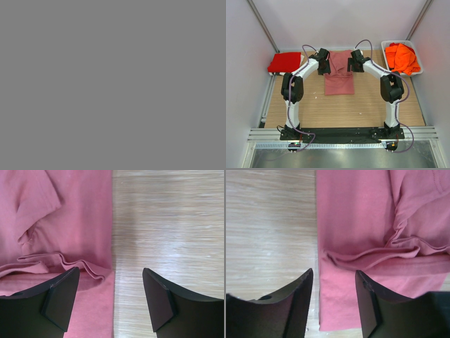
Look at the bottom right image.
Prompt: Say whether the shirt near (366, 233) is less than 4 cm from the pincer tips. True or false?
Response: false

